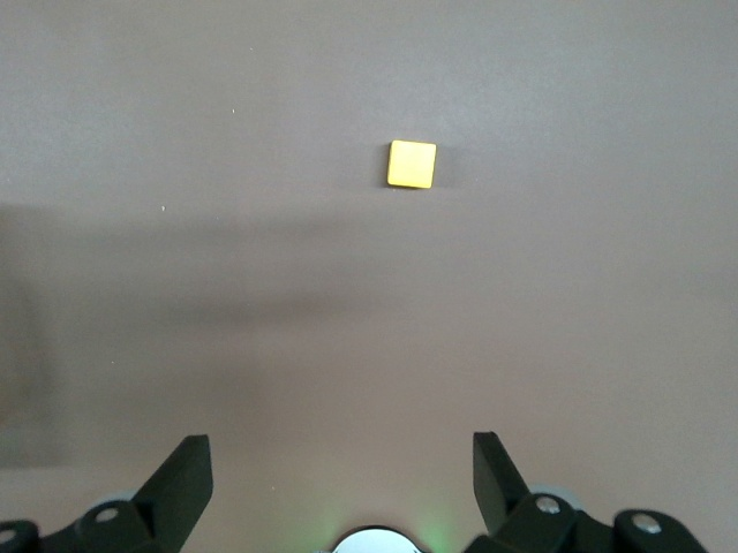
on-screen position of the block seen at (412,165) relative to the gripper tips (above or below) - Above.
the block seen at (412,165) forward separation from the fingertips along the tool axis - 383 millimetres.
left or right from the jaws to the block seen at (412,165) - Right.
